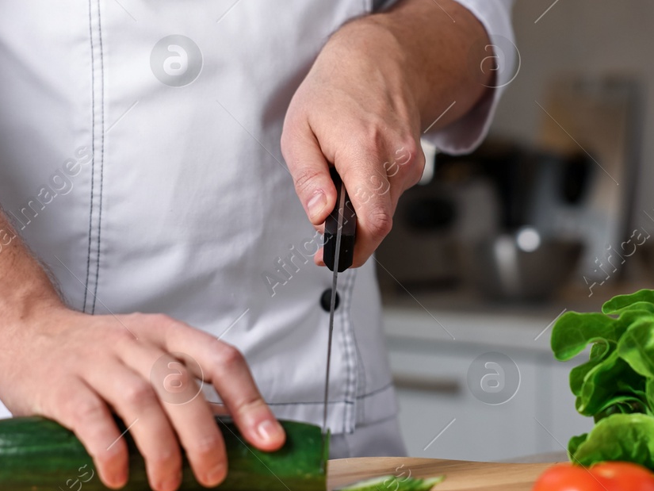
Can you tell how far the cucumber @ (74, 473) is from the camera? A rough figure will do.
roughly 41 inches
